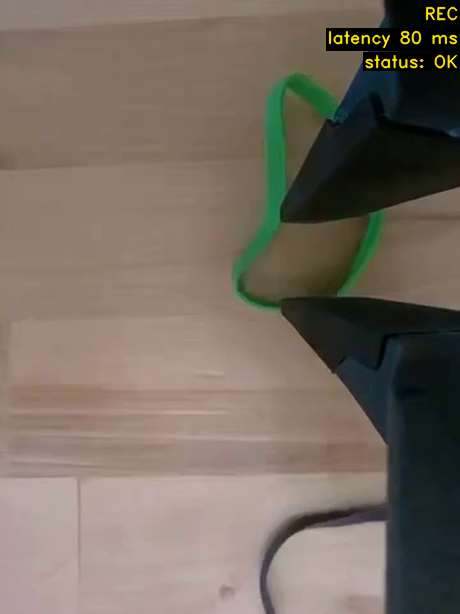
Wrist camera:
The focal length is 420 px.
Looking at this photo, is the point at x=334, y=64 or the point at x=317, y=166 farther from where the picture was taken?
point at x=334, y=64

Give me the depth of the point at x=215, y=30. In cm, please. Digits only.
13

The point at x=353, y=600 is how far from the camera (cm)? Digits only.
12

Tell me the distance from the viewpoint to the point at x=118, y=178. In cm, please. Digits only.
13

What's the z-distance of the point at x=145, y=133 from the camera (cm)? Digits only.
13

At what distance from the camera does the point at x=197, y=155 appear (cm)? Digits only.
13

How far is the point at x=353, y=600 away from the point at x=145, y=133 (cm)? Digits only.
15

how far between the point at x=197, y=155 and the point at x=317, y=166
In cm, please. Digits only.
6

